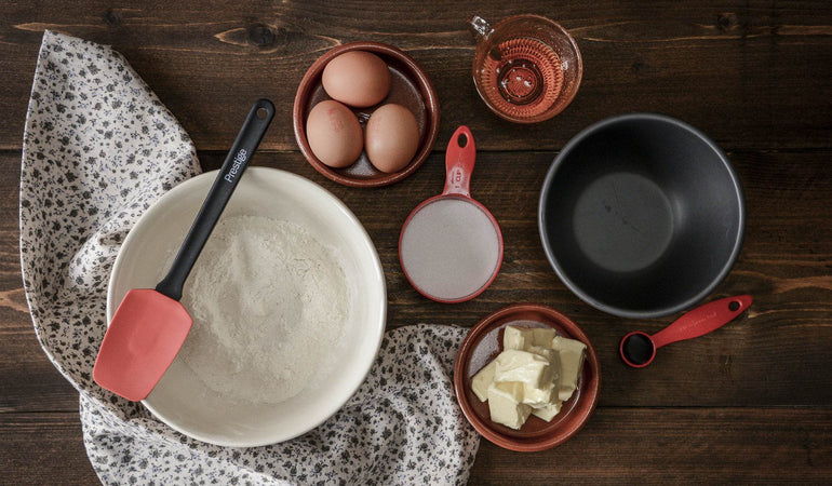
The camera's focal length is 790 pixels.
I'd like to know the distance between the red silicone spatula at [162, 307] and the terracotta bowl at [400, 94].
~0.277 m
Could you tell me whether the chopped butter at [529, 375] would fit into a gap 0.04 m wide? (yes/no)
no
What size is the red silicone spatula along its longest edge?
~0.257 m
How much is the width of the red silicone spatula?
~0.058 m
Tell me the width of the small terracotta dish at [493, 347] in the real world.
~0.129 m
Is the breadth of the white ceramic mixing bowl at [358, 329] smaller than 0.1 m? (yes/no)
no
Does a 0.2 m opening suffice to grasp the terracotta bowl at [400, 94] across its width? (yes/no)
yes
